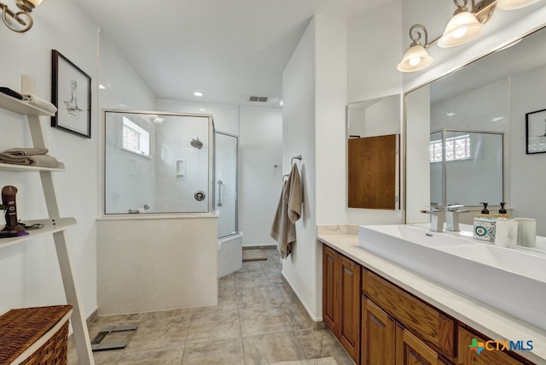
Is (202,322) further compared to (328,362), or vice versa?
(202,322)

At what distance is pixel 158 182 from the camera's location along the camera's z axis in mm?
2777

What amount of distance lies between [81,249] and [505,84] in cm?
313

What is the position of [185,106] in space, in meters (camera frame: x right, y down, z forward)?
(-1.59, -1.38, 4.34)

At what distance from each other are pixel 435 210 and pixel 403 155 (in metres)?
0.53

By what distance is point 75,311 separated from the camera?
1400 mm

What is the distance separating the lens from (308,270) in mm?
2252

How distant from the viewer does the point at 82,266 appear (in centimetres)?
206

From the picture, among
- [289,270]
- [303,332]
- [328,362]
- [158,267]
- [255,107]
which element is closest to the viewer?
[328,362]

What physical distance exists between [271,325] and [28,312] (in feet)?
5.43

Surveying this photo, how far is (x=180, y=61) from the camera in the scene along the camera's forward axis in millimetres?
2906

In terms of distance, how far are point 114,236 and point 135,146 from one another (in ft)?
3.35

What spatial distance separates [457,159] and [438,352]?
1.12 meters

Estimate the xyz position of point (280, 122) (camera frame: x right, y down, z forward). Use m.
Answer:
(0.14, -1.18, 4.71)

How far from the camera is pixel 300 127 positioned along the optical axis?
96.8 inches

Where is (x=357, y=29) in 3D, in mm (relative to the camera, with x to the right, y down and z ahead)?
(745, -1340, 2092)

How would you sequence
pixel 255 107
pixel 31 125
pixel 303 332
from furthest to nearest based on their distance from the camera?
pixel 255 107, pixel 303 332, pixel 31 125

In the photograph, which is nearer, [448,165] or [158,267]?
[448,165]

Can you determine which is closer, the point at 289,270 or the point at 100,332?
the point at 100,332

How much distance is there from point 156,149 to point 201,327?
1.96 metres

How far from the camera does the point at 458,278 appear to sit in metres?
0.97

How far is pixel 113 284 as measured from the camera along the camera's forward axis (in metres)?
2.32

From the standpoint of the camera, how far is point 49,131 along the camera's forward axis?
5.43 ft
